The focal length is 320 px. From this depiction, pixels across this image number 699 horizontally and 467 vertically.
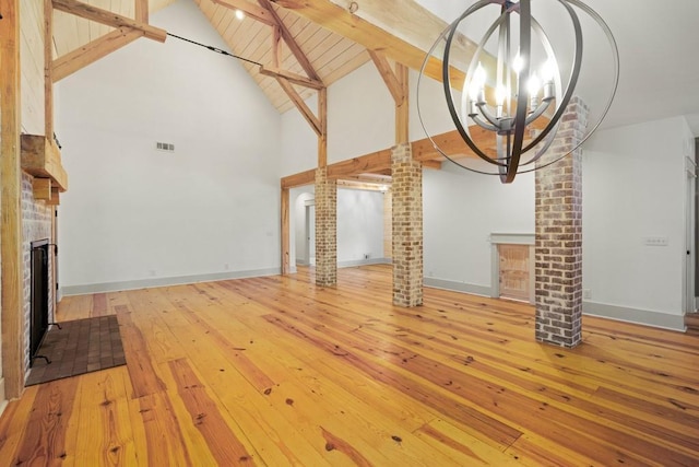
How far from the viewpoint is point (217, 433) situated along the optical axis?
1.96 meters

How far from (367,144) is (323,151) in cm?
138

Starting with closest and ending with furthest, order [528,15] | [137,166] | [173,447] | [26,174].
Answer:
1. [528,15]
2. [173,447]
3. [26,174]
4. [137,166]

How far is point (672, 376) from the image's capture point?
104 inches

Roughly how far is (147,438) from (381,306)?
11.4ft

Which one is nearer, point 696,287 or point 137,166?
point 696,287

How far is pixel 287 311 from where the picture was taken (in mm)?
4762

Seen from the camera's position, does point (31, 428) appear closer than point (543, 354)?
Yes

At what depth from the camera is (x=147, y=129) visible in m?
6.64

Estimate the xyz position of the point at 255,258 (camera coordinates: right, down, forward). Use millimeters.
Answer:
(-2410, 641, 8086)

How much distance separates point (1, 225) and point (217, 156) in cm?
561

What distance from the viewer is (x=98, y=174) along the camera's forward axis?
20.1 feet

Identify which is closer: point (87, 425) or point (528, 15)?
point (528, 15)

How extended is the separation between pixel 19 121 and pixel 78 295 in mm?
4862

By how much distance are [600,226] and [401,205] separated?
8.80ft

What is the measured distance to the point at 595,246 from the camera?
171 inches

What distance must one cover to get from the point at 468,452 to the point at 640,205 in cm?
405

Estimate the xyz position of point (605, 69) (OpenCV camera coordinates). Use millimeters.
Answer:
(2160, -1382, 2674)

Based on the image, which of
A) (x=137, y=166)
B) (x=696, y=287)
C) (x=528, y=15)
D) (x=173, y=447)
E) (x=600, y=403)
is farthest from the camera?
(x=137, y=166)

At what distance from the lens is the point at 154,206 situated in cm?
671

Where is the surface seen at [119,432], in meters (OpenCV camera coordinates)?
(-1.43, 1.24, 1.98)

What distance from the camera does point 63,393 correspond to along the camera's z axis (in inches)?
97.6

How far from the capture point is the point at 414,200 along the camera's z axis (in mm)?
4805
